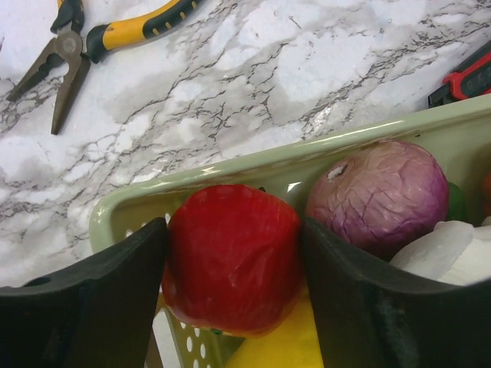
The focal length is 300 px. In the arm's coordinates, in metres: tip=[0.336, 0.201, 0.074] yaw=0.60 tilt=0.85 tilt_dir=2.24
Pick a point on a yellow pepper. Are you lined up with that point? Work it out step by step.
Yellow pepper: pixel (292, 345)
Where the gripper would land if it went straight down: (235, 225)
Error right in the image ~ 0.029 m
Error up in the image ~ -0.066 m
Image right, in the arm's axes = (cos(yaw), sin(yaw)) = (cos(0.60), sin(0.60)) = (0.825, 0.565)
Image up, in the arm's axes = (-sin(yaw), cos(yaw)) = (-0.565, 0.825)
Move = error right * image right + error up * image up = 0.029 * (0.825, 0.565) + (-0.066) * (-0.565, 0.825) = (0.061, -0.038) m
Target = tip + move = (0.336, 0.201) + (0.061, -0.038) = (0.397, 0.163) m
Distance to move = sqrt(0.061**2 + (-0.038)**2) = 0.072 m
Lined up (within 0.02 m)? 0.072 >= 0.02, so no
